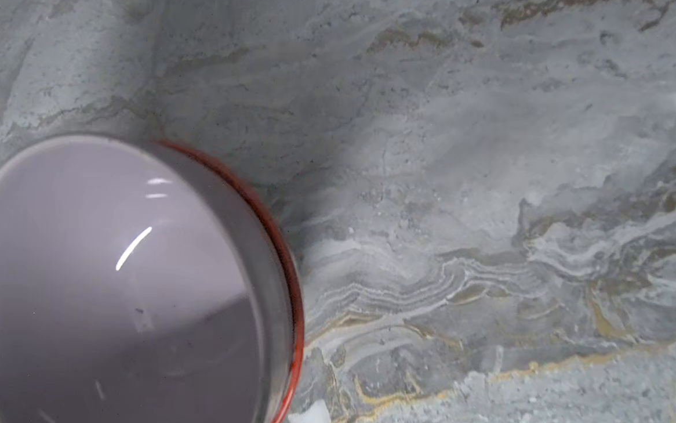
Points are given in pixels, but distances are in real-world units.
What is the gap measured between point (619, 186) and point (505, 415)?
0.326 ft

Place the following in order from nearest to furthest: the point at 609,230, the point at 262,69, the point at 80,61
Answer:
the point at 609,230 < the point at 262,69 < the point at 80,61

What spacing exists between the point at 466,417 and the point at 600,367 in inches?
2.25

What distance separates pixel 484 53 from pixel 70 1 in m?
0.211

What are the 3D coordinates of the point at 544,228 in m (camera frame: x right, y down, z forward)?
(0.084, 0.007, 0.164)

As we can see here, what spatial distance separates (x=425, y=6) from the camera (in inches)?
6.88

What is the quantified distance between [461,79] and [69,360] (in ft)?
0.627

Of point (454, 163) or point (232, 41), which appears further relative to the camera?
point (232, 41)

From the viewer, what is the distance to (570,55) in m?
0.163

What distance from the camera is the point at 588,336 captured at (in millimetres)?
159

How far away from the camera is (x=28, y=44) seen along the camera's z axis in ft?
0.717

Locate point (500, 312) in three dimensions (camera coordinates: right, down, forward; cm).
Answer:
(6.9, 4.1, 16.6)

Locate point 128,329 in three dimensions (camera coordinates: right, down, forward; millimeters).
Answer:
(-91, 48, 162)

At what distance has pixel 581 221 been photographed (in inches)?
6.33

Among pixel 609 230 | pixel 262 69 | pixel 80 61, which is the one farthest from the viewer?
pixel 80 61

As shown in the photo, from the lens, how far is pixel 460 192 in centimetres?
17.1

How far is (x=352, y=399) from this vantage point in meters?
0.179

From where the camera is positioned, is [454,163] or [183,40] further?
[183,40]

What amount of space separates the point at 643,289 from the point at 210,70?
0.208m

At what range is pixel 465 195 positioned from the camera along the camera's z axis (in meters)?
0.170

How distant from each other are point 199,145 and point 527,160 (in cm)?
15.0

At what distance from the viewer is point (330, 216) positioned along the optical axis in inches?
7.18
